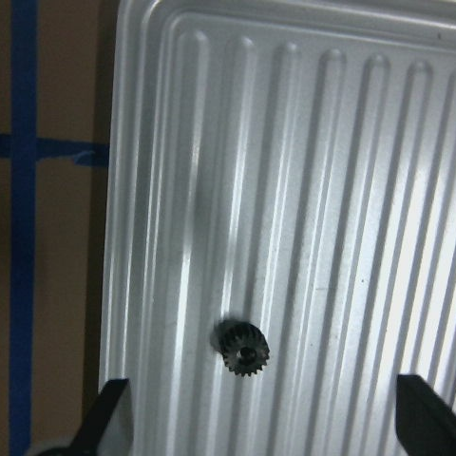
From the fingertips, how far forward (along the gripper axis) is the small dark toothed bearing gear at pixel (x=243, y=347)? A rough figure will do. Approx. 0.04 m.
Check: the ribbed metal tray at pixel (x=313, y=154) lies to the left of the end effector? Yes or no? No.
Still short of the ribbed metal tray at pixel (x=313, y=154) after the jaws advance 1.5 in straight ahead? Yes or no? Yes.
